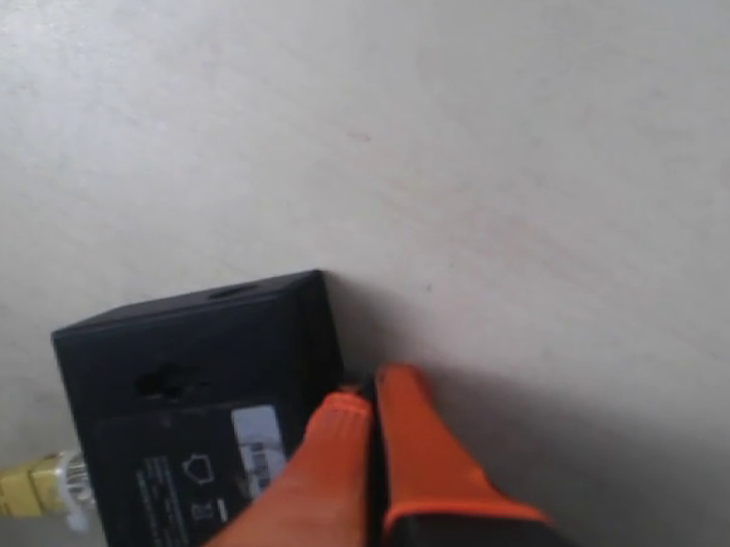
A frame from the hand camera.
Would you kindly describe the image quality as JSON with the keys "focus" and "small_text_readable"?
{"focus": "soft", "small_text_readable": false}
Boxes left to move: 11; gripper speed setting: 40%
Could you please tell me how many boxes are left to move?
11 boxes
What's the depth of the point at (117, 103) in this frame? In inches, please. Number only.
5.4
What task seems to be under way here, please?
Gripping or handling a black box.
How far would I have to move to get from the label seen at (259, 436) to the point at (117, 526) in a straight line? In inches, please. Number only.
1.3
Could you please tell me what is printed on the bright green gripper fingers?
The fingers are orange, not green.
